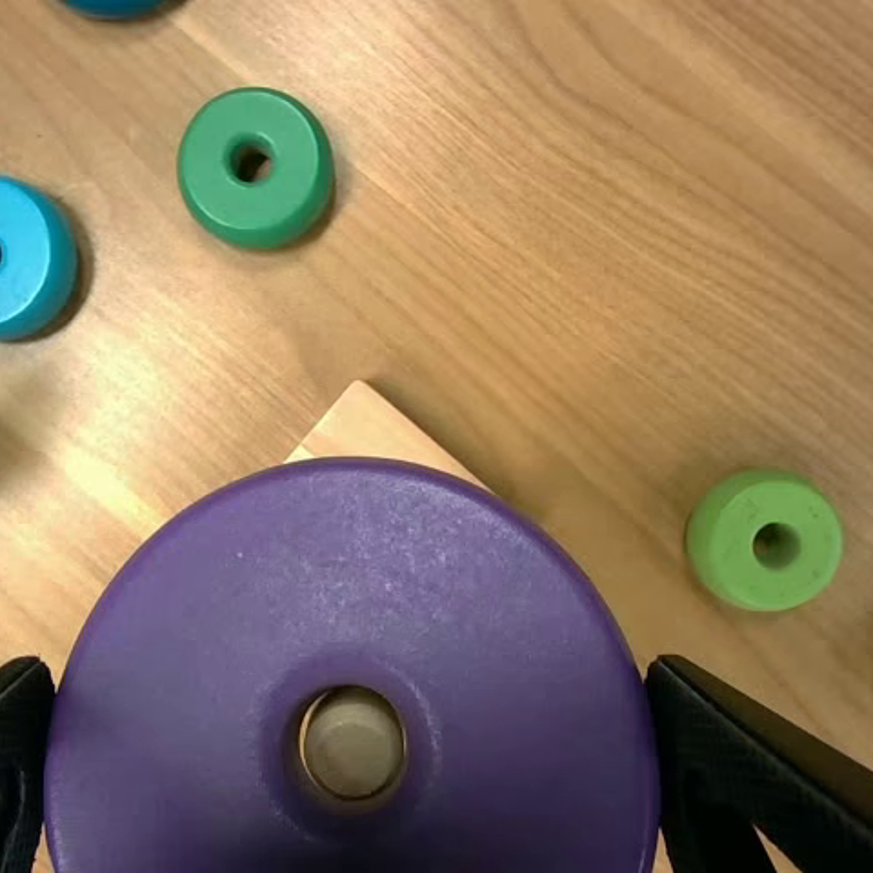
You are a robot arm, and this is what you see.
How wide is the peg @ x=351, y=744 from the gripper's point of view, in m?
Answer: 0.013 m
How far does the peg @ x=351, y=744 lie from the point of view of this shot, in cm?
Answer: 8.9 cm
